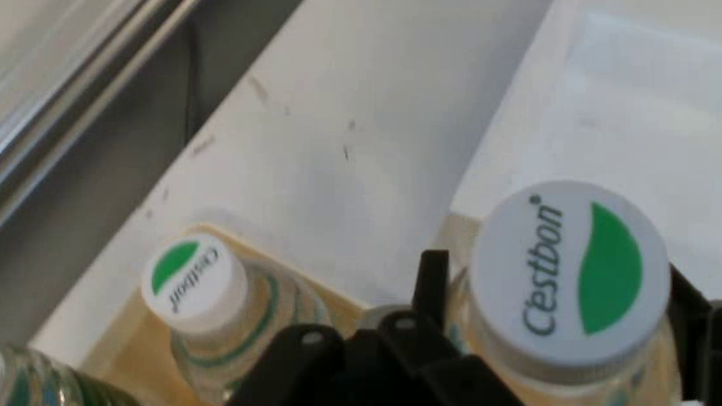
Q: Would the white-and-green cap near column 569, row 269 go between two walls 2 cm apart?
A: nope
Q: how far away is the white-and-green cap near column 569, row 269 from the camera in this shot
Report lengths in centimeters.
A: Around 14.6 cm.
